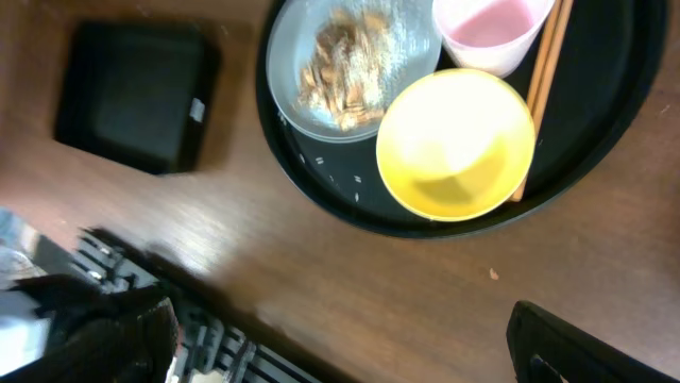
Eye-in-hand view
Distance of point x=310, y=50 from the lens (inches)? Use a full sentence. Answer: Looking through the camera, point x=310, y=50 is about 15.2 in away.
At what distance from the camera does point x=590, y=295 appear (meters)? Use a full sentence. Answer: Measured from the camera, point x=590, y=295 is 0.275 m away.
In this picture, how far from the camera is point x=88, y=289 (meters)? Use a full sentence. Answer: The camera is separated from point x=88, y=289 by 0.331 m.
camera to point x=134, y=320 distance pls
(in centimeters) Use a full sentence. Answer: Relative to the camera, point x=134, y=320 sits at a depth of 7.8 cm.
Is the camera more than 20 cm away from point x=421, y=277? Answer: yes
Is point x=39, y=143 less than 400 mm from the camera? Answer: no
